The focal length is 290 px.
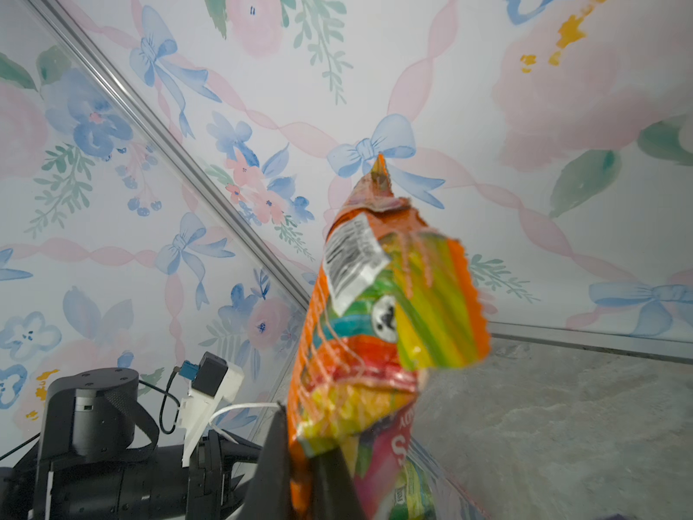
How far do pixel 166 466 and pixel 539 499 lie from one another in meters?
0.446

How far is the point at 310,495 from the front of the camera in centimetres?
6.2

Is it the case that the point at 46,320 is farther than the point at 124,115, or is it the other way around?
the point at 124,115

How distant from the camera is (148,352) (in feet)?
1.780

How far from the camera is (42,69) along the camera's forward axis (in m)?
0.431

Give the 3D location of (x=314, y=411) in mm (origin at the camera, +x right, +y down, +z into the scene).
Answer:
(-8, 33, 66)

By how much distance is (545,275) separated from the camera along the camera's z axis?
0.481 m

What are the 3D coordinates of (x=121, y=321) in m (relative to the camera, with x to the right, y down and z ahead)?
(-0.437, 0.112, 0.505)

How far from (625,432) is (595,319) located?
5.75 inches

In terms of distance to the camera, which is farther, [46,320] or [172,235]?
[172,235]

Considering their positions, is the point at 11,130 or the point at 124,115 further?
the point at 124,115

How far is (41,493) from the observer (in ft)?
0.642

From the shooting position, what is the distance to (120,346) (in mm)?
501

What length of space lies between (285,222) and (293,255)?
0.360 ft

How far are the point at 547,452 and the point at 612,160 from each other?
13.65 inches

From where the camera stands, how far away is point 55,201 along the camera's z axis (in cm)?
43.4

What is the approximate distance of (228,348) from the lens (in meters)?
0.689
